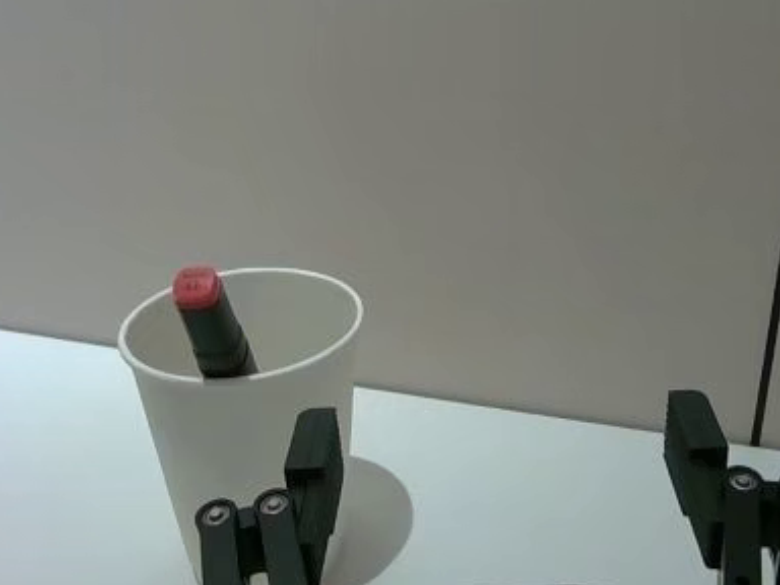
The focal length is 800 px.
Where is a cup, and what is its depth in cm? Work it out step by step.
Position in the image: (220, 431)
Endpoints: (154, 443), (353, 377)
Span in pixels = √((353 − 154)² + (443 − 377)²) = 210 px
Actual span ≈ 7.4 cm
Depth = focal length × actual span / span in pixels = 800 × 7.4 / 210 = 28.2 cm
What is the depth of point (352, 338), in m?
0.299
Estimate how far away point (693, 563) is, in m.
0.347
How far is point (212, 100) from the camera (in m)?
0.430
